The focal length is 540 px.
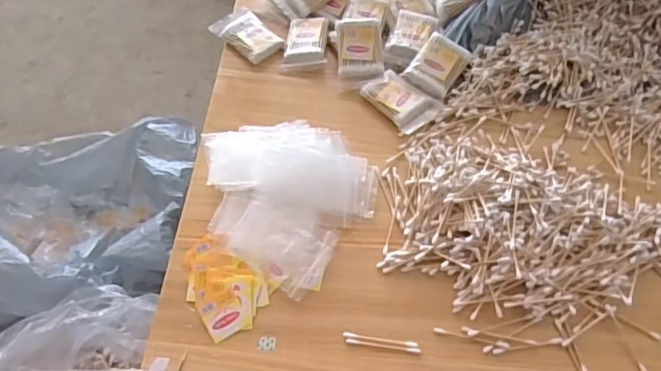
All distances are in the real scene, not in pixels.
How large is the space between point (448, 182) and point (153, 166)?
597 millimetres

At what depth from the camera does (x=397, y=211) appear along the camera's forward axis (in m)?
0.575

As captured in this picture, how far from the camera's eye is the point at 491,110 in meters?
0.634

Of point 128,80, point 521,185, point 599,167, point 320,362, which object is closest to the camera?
point 320,362

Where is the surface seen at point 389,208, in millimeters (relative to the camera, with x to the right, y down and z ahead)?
(62, 25, 577)

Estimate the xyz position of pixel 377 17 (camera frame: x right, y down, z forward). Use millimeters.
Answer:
(60, -213, 690)

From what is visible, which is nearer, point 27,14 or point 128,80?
point 128,80

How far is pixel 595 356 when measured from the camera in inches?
19.42

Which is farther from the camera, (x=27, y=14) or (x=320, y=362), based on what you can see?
(x=27, y=14)

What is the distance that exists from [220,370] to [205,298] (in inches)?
2.71

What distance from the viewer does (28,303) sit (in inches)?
34.12

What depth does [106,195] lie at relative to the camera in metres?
1.119

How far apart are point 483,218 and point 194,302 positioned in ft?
0.954

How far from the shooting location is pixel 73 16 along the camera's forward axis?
1513 mm

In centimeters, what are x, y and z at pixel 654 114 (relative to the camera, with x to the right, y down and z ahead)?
(37.3, -8.2, 62.4)

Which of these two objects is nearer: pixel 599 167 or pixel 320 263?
pixel 320 263

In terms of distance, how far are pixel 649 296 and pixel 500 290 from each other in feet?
0.473

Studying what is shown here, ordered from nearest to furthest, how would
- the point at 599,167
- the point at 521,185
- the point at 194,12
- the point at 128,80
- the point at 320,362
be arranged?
the point at 320,362 → the point at 521,185 → the point at 599,167 → the point at 128,80 → the point at 194,12

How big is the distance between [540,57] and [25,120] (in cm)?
118.6

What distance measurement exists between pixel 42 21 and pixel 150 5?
11.49 inches

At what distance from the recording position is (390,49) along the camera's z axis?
0.679 metres

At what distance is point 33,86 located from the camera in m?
1.359

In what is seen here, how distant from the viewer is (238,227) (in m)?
0.554
